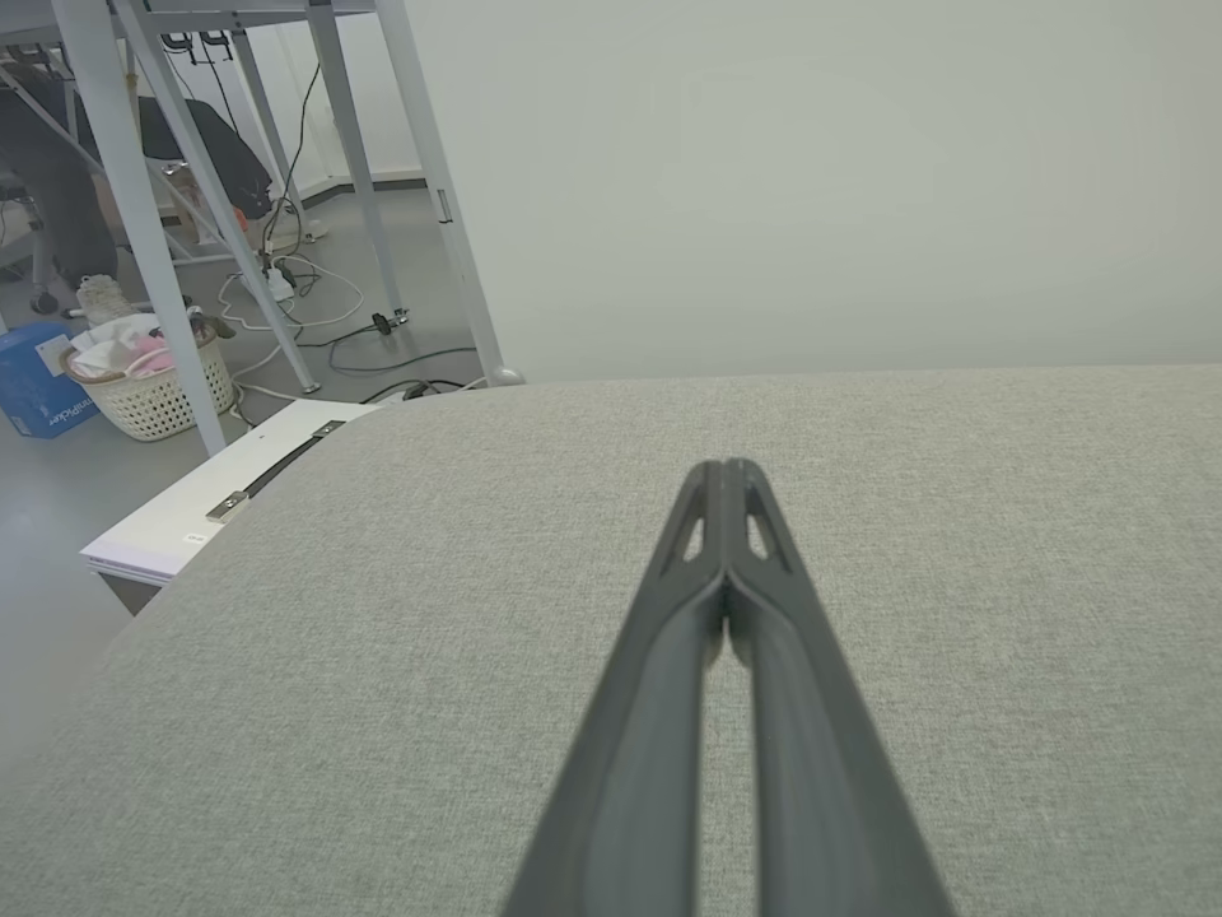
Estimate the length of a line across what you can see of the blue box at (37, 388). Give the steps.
Real size ≈ 23.2 cm
Edges: (12, 330), (58, 435)
Size in pixels = √((58 - 12)² + (435 - 330)²) = 115 px
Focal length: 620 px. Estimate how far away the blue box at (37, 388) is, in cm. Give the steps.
Depth = focal length · real size / size in pixels = 620 · 23.2 / 115 = 125.1 cm
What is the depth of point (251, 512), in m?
0.401
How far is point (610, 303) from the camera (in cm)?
69.9
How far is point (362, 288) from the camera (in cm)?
181.7
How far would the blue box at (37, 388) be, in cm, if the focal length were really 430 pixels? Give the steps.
Depth = focal length · real size / size in pixels = 430 · 23.2 / 115 = 86.7 cm
